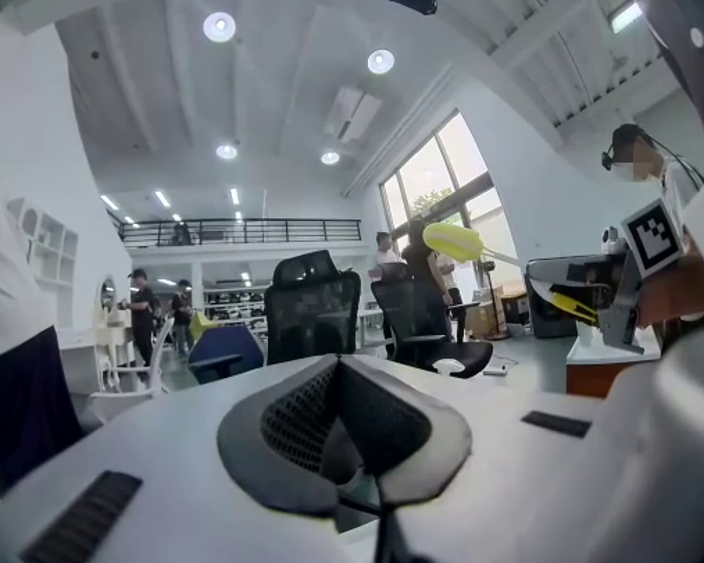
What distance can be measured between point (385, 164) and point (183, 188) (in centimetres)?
660.7

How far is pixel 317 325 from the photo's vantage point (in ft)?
3.160

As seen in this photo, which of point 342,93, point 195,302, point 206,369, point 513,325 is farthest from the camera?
point 195,302

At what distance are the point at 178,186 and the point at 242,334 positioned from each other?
283.06 inches

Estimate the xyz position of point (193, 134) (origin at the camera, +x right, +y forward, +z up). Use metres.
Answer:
(-4.165, 3.790, 3.796)

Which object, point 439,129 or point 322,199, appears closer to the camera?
point 439,129

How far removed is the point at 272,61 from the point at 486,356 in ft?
18.673

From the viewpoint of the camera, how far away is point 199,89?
2768 mm

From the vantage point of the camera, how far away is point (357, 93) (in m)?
3.505

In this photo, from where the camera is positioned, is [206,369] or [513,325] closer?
[206,369]

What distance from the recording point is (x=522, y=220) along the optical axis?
2.745 metres

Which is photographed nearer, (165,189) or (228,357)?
(228,357)

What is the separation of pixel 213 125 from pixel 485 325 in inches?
289.56

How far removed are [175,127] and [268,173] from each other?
3.073 meters

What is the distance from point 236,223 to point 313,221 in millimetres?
2391

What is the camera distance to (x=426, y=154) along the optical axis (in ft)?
14.727

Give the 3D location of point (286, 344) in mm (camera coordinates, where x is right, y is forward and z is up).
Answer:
(-307, 965, -304)

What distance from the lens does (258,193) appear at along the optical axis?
19.864 feet

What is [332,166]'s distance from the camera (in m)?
6.207

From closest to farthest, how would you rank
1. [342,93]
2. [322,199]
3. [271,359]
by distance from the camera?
[271,359], [342,93], [322,199]

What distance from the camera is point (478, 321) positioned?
3191mm

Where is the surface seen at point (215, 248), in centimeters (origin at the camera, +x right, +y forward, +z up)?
(-351.7, 472.5, 79.5)

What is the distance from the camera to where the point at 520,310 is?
274.4 cm
